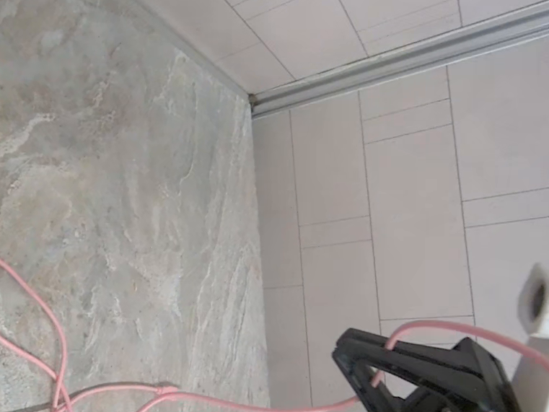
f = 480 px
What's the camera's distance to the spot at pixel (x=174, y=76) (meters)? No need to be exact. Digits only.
0.64

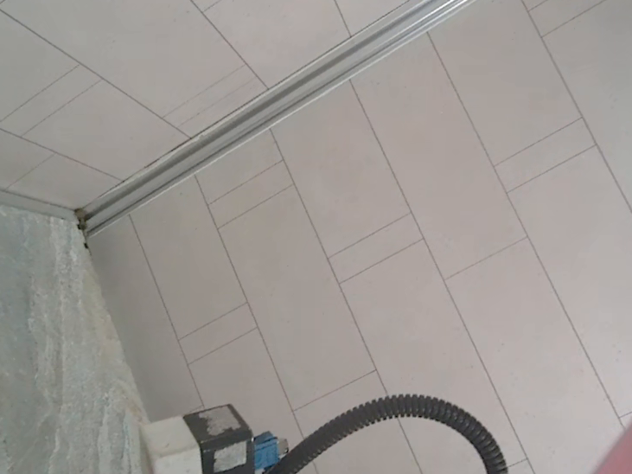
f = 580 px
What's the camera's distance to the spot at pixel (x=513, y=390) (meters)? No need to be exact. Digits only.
0.73

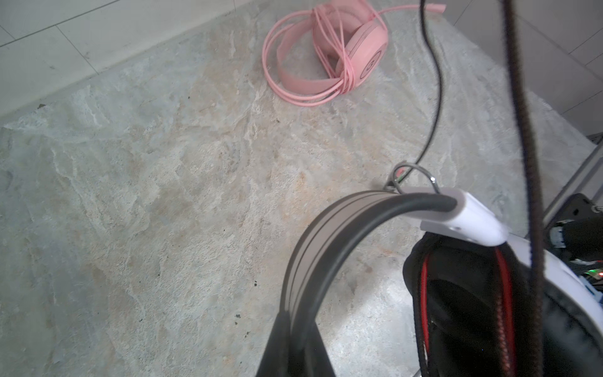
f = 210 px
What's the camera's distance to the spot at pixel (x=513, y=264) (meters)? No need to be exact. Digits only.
0.10

